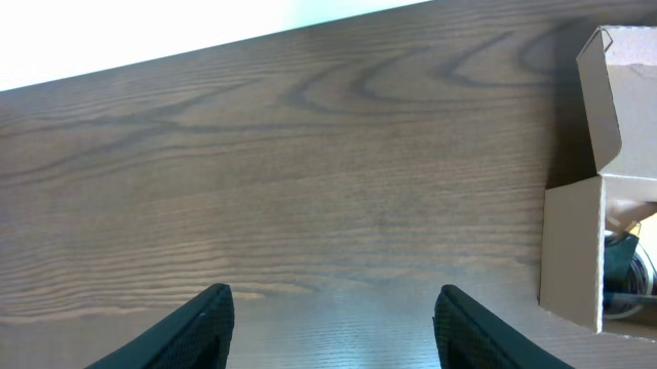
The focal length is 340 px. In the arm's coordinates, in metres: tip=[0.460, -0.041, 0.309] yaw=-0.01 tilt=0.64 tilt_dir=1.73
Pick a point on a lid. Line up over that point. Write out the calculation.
Lid: at (617, 59)
Where the gripper would land: (362, 257)
Error right in the image ≈ 0.262 m
Error up in the image ≈ 0.203 m
Image right, in the arm's axes = (cos(yaw), sin(yaw)) = (cos(-0.01), sin(-0.01)) = (1.000, -0.010)
Image up, in the arm's axes = (-sin(yaw), cos(yaw)) = (0.010, 1.000)
Move = error right × image right + error up × image up = 0.262 × (1.000, -0.010) + 0.203 × (0.010, 1.000) = (0.264, 0.200) m
Target = tip + move = (0.460, -0.041) + (0.264, 0.200) = (0.724, 0.159) m
Length of the move = √(0.264² + 0.200²) = 0.331 m
Lined up before the move (within 0.02 m)? 0.331 ≥ 0.02, so no
